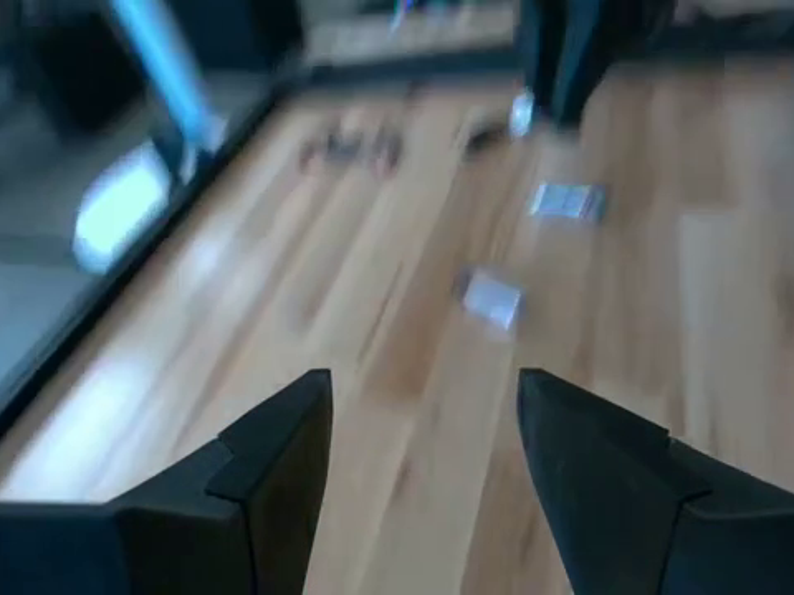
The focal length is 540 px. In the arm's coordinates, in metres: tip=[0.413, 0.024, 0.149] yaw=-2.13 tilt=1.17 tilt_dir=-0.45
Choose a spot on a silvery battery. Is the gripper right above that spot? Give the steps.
Silvery battery: at (563, 200)
Spot straight below the gripper: below the image
Offset right in the image ≈ 0.083 m
Offset up in the image ≈ 0.261 m
Image right, in the arm's axes = (cos(yaw), sin(yaw)) = (cos(-2.13), sin(-2.13)) = (-0.531, -0.848)
Image up, in the arm's axes = (-sin(yaw), cos(yaw)) = (0.848, -0.531)
Move = offset right * image right + offset up * image up = 0.083 * (-0.531, -0.848) + 0.261 * (0.848, -0.531) = (0.177, -0.209) m
New position = tip + move = (0.413, 0.024) + (0.177, -0.209) = (0.590, -0.185) m
Length of the move = sqrt(0.177^2 + (-0.209)^2) = 0.274 m
Lined up (within 0.02 m)? 0.274 >= 0.02, so no
